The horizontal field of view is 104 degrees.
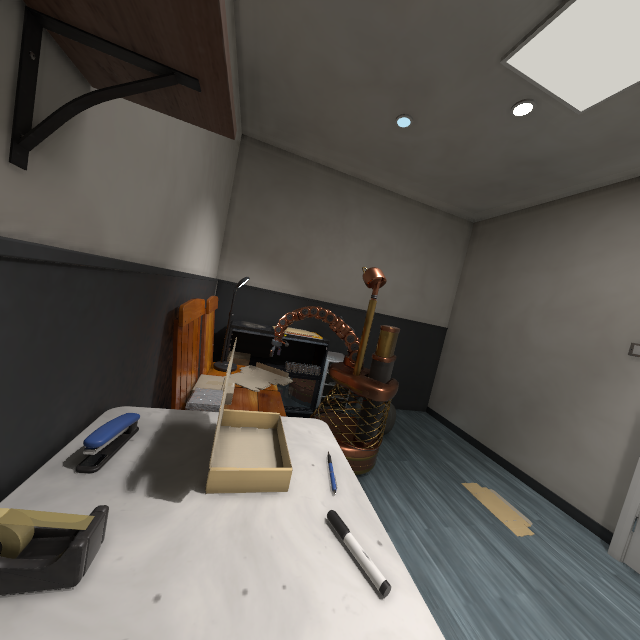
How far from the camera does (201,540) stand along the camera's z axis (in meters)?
0.371

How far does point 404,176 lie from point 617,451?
2.607 meters

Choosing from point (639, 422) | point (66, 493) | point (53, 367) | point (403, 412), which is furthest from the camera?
point (403, 412)

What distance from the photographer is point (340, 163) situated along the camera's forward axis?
2.364 metres

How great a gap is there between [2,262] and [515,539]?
235.8 centimetres

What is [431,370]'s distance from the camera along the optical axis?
10.288 feet

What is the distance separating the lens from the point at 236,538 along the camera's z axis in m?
0.385

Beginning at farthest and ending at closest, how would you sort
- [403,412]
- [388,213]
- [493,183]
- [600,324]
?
[403,412], [388,213], [493,183], [600,324]

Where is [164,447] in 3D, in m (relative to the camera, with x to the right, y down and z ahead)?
(-0.345, 0.283, 0.546)

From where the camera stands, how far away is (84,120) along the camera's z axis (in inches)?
16.85

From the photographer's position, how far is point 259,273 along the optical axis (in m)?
2.429

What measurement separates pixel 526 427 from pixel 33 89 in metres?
3.051

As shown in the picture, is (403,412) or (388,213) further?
(403,412)

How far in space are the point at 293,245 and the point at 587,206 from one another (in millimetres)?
2478

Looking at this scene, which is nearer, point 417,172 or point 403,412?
point 417,172

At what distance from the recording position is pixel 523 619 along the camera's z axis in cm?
103.5

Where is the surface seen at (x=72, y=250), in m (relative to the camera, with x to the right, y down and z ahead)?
(-0.435, -0.122, 0.433)

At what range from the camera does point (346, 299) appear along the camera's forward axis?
271.0 cm

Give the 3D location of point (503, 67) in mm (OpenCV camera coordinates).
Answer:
(914, -1257, 1226)

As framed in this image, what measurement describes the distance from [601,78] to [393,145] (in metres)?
1.117

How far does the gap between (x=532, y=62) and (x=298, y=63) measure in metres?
1.192

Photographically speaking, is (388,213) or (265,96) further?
(388,213)

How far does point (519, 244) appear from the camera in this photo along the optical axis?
8.024ft
